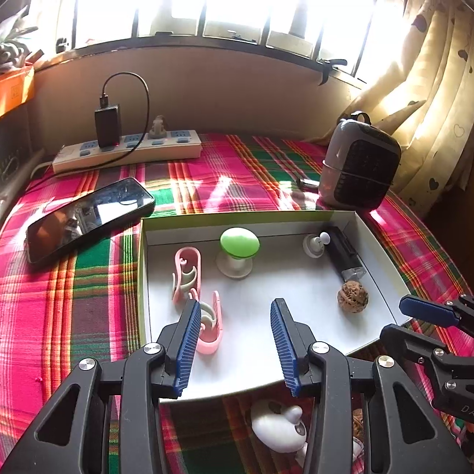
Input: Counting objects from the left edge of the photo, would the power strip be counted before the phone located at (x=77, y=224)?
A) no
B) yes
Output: A
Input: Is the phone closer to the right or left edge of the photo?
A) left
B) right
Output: A
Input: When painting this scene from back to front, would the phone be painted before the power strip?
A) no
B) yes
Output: A
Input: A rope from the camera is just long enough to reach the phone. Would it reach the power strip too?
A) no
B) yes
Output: A
